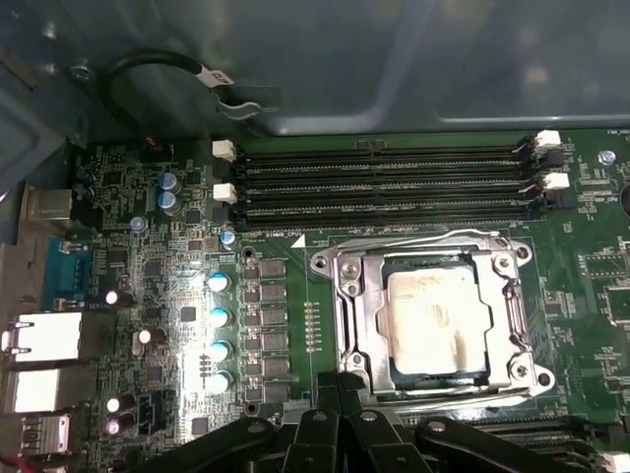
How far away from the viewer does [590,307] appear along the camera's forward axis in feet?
0.581

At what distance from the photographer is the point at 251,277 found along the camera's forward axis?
17.4 cm

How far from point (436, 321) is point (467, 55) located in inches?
4.13

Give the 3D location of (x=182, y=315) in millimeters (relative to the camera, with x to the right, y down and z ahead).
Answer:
(-56, 32, 169)

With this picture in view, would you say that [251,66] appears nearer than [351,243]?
Yes

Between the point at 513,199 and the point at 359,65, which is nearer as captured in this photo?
the point at 359,65

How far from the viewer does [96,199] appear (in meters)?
0.180

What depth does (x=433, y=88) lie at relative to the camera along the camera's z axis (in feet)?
0.530

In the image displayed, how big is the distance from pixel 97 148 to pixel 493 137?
19.3 cm

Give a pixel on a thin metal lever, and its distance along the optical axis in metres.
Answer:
(431, 237), 0.179 metres

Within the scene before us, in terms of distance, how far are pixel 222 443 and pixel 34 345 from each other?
0.284ft

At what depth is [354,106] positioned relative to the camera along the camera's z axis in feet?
0.579

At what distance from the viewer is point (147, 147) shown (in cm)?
18.6

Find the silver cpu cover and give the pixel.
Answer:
[361, 317]

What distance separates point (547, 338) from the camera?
0.173m

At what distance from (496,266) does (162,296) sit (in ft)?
0.486

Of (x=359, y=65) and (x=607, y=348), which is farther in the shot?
(x=607, y=348)

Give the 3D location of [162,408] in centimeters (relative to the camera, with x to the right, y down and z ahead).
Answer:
(-6.2, 7.0, 16.2)

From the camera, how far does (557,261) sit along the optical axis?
0.181 m
